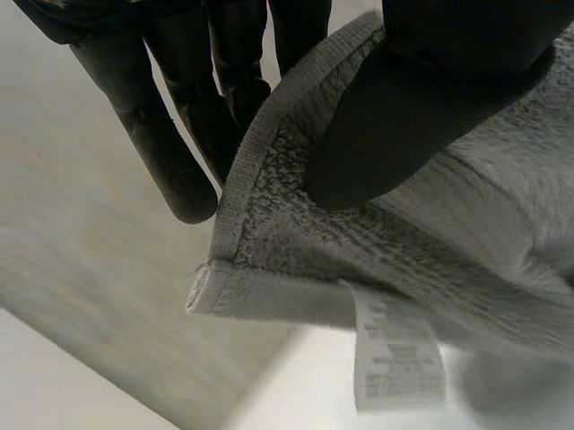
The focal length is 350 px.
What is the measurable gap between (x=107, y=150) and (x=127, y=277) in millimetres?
231

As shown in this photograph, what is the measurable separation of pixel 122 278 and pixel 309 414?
1.322 ft

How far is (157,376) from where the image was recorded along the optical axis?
66.3 centimetres

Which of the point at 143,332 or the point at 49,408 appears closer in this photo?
the point at 49,408

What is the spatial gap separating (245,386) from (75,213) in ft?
1.407

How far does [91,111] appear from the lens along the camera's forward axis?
0.609 meters

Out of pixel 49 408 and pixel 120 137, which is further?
pixel 120 137

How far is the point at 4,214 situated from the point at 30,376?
10.41 inches

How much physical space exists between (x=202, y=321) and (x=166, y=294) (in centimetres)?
8.7

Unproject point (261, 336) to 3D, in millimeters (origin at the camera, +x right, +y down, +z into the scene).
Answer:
(-54, 242, 716)

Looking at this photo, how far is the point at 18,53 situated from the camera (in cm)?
57.2

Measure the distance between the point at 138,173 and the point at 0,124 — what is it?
221 millimetres

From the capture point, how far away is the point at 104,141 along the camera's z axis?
617 mm

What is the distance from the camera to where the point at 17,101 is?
0.575 m

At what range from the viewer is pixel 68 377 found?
1.847 ft

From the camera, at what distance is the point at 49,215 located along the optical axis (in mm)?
597

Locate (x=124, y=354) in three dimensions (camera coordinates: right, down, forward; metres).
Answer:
(-0.301, 0.251, 0.643)

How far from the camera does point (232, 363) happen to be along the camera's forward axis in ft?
2.304

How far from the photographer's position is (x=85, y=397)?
54.9cm

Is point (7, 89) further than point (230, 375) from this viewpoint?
No

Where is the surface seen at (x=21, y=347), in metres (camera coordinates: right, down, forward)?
(-0.417, 0.203, 0.546)
